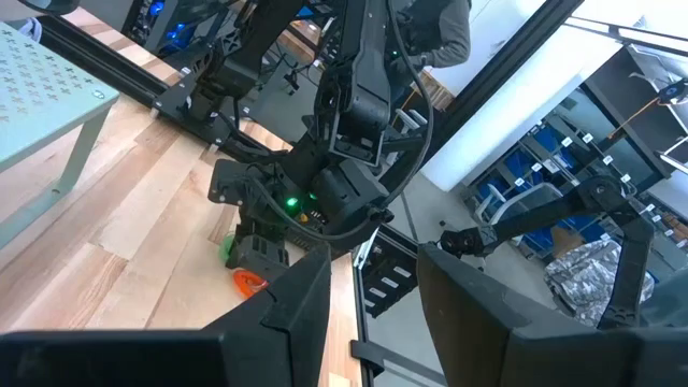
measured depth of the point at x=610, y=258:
9.6 ft
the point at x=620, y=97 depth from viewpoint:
14.3 ft
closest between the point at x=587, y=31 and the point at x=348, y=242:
the point at x=348, y=242
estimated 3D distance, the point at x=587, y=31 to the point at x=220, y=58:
13.7 ft
